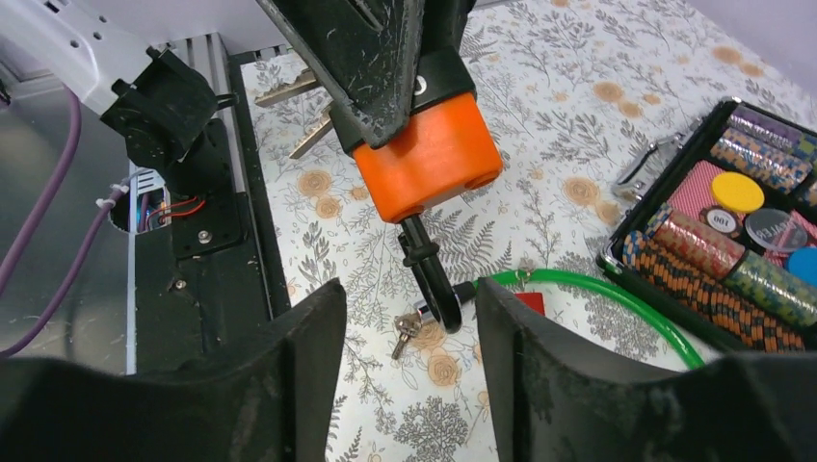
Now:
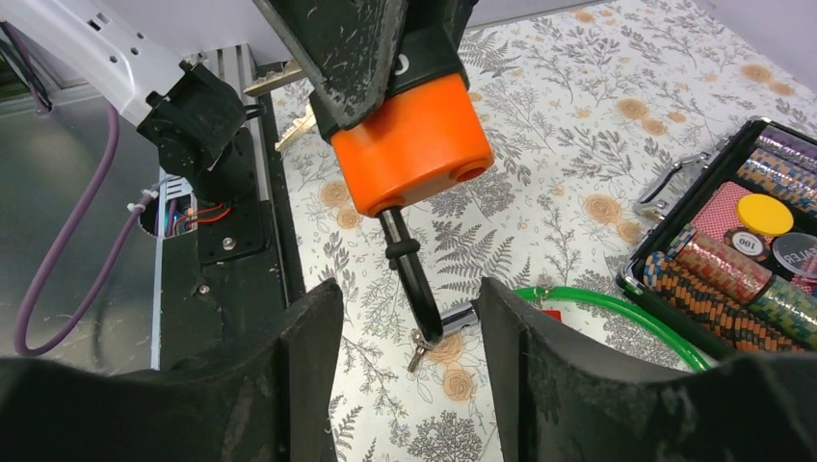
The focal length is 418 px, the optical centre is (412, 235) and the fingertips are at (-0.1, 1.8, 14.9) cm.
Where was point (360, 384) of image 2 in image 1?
[345, 374]
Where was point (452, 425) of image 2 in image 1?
[438, 411]
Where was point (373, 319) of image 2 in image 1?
[355, 308]
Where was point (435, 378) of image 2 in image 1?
[420, 365]
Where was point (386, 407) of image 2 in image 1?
[371, 395]
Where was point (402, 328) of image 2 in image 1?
[385, 316]
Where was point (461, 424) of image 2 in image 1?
[447, 409]
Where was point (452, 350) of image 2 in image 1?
[436, 336]
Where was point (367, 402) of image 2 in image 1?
[352, 391]
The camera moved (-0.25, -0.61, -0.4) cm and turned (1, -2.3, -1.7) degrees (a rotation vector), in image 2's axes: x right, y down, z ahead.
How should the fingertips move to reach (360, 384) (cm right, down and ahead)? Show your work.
Match in image 1: (345, 374)
Lens distortion: small
Corrected for the turn = (345, 374) rotated by (-1, 2.3, 1.7) degrees = (358, 380)
Disparity in y = 380 − 384 = -4 px, too small to triangulate
Depth ≈ 37.0 cm
Right of the camera = (x − centre x) × depth ÷ focal length = (360 − 412) × 37.0 ÷ 418 = -4.6 cm
Down from the camera = (y − centre y) × depth ÷ focal length = (384 − 235) × 37.0 ÷ 418 = 13.2 cm
Offset = (right, down, depth) − fingertips = (-4.6, 13.2, 37.0) − (-0.1, 1.8, 14.9) = (-4.5, 11.4, 22.1) cm
If I closed now, would that point be between the fingertips? no
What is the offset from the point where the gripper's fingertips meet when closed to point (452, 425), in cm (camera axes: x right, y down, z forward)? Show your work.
Match in image 1: (438, 411)
Lens distortion: small
Corrected for the turn = (438, 411) rotated by (-1, 2.3, 1.7) degrees = (450, 421)
Disparity in y = 421 − 425 = -4 px, too small to triangulate
Depth ≈ 34.9 cm
Right of the camera = (x − centre x) × depth ÷ focal length = (452 − 412) × 34.9 ÷ 418 = 3.3 cm
Down from the camera = (y − centre y) × depth ÷ focal length = (425 − 235) × 34.9 ÷ 418 = 15.9 cm
Offset = (right, down, depth) − fingertips = (3.3, 15.9, 34.9) − (-0.1, 1.8, 14.9) = (3.4, 14.1, 20.0) cm
If I closed now, would that point be between the fingertips? no
